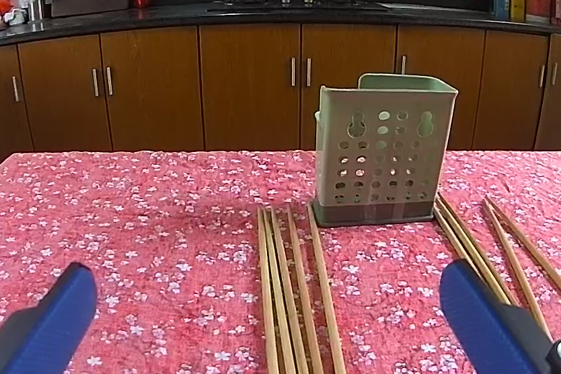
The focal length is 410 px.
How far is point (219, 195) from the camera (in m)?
0.490
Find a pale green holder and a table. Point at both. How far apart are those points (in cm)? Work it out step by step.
Pale green holder: at (384, 151), depth: about 39.7 cm
Table: at (111, 225), depth: about 42.6 cm
Difference across the image: about 29.7 cm
Depth difference = 42.6 - 39.7 = 2.9 cm
Straight-line distance = sqrt(difference across the image^2 + depth difference^2) = sqrt(29.7^2 + 2.9^2) = 29.8 cm
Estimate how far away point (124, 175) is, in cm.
53.3
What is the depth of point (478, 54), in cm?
160.8
